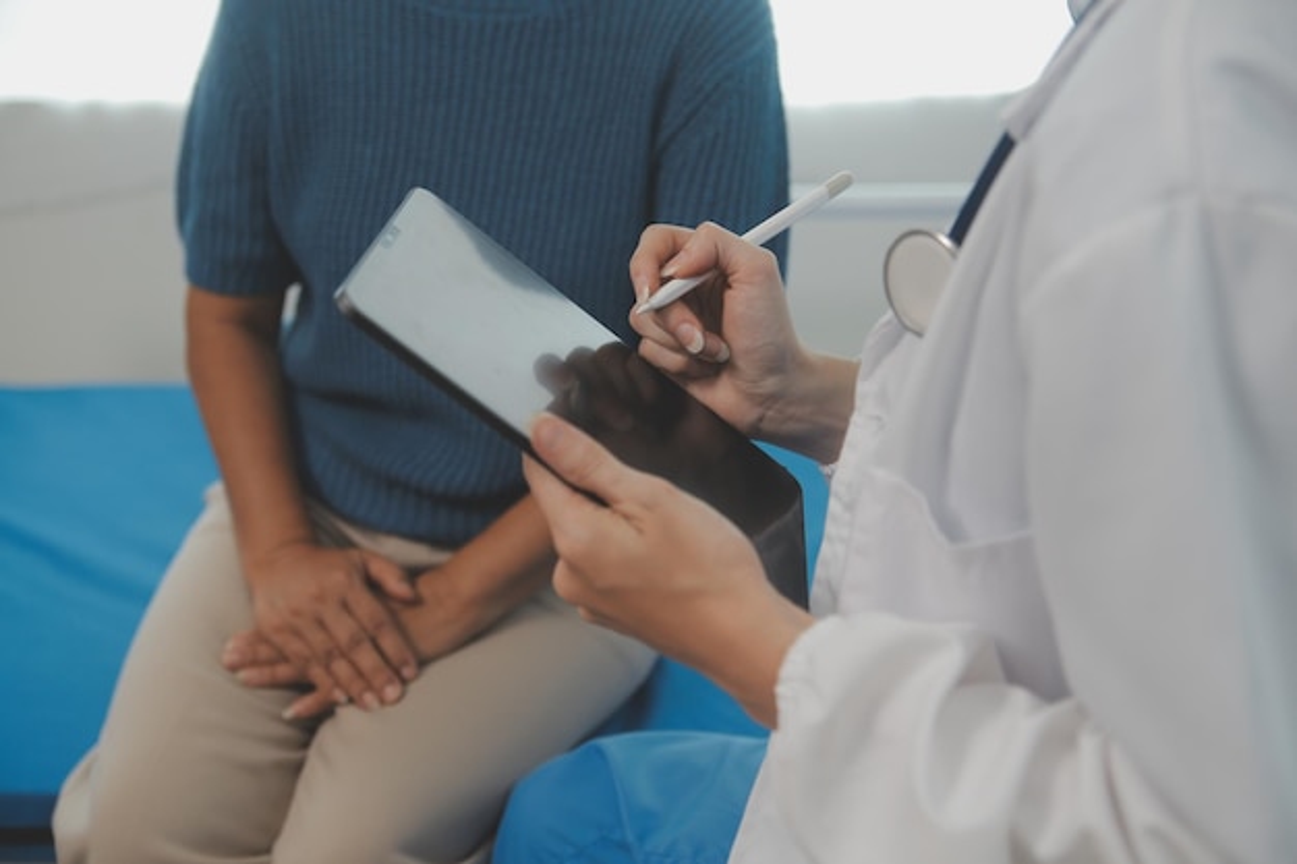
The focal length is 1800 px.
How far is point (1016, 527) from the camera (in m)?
0.697
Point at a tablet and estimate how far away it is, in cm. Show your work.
Location: (560, 371)
Edges: (369, 247), (804, 537)
Size in the image = √((804 − 369)² + (537 − 247)²) = 523 px
Real size ≈ 23.7 cm
Distance = focal length × real size / size in the image = 1800 × 23.7 / 523 = 81.6 cm
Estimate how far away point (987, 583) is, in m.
0.703
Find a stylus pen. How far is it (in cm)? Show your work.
Location: (757, 237)
Edges: (637, 311), (850, 175)
Size in the image = √((850 − 637)² + (311 − 175)²) = 253 px
Real size ≈ 12.3 cm
Distance = focal length × real size / size in the image = 1800 × 12.3 / 253 = 87.5 cm
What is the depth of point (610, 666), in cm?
109.3
